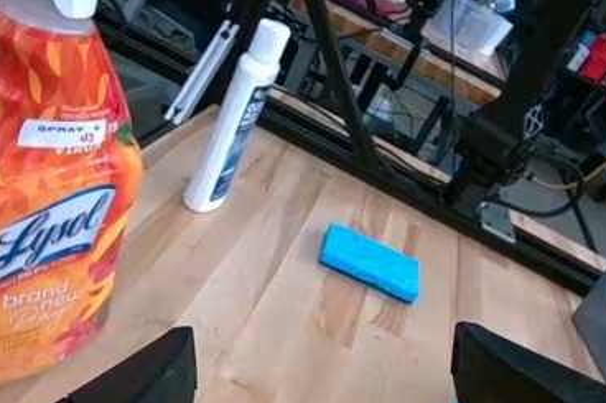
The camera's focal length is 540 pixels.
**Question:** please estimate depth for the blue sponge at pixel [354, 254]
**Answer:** 0.539 meters.

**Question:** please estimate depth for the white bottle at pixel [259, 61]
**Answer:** 0.442 meters.

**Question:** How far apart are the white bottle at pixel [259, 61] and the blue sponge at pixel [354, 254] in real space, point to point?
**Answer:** 0.206 meters.

